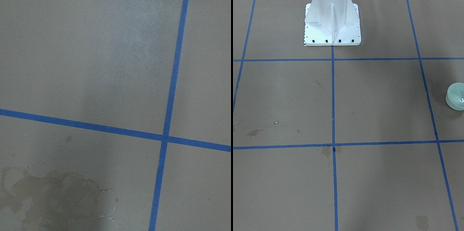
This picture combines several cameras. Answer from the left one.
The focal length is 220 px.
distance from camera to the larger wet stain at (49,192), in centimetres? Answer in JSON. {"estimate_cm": 35.8}
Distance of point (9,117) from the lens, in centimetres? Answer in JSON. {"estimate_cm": 37.6}
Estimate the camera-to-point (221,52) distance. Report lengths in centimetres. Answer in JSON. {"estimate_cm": 37.8}
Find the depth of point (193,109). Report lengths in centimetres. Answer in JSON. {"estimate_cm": 36.7}
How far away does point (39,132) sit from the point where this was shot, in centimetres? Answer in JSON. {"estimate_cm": 37.1}
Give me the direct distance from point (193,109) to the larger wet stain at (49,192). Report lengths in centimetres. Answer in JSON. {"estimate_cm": 27.1}
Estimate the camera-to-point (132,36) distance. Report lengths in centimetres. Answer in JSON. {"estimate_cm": 38.7}
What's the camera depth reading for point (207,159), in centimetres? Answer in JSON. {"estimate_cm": 35.6}
